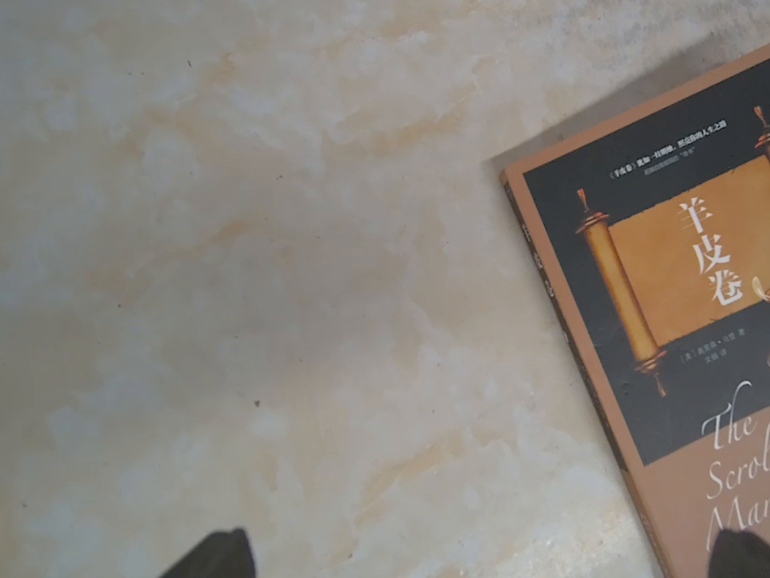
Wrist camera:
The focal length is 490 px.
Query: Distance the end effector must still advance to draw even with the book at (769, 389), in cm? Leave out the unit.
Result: 10.5
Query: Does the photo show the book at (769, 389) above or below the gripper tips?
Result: above
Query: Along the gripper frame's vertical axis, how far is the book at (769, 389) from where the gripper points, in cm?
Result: down 5.8
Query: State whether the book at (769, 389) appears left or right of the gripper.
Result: right
